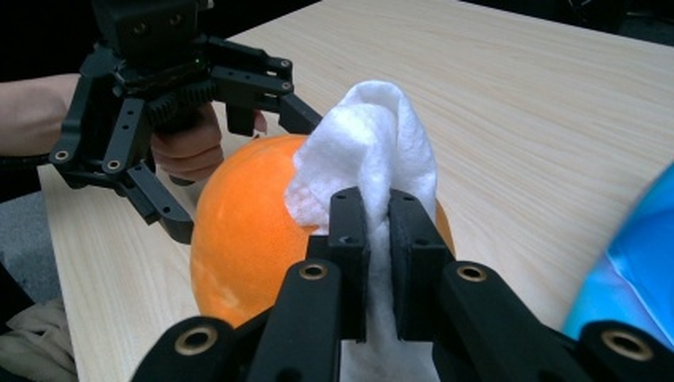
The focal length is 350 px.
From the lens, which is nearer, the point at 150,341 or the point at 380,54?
the point at 150,341

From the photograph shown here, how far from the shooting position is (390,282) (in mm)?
88

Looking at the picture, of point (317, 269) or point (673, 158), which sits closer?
point (317, 269)

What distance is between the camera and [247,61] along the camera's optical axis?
220mm

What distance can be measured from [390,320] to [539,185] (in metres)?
0.228

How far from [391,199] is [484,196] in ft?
0.619

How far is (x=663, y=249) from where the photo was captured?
151mm

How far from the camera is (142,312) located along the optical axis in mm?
230

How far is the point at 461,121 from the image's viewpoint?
32.7 centimetres

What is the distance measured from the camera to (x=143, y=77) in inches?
7.37

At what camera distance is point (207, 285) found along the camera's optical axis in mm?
117

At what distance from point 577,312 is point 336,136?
131 millimetres

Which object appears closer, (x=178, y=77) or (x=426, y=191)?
(x=426, y=191)

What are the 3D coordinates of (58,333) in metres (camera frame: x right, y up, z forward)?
(-0.264, -0.134, 0.326)

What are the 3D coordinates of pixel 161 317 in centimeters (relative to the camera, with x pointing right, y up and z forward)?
(-11.5, -8.2, 22.5)

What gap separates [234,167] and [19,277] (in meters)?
1.427

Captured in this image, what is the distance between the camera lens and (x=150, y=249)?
0.266m

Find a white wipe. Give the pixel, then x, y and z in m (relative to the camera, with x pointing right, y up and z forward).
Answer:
[369,158], at (0.010, 0.010, 0.099)
